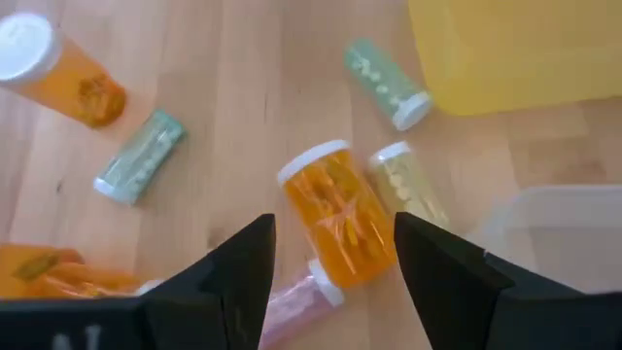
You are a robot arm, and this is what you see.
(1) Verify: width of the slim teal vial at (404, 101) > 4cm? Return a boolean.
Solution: False
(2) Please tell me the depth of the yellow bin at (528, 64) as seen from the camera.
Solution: 17.6cm
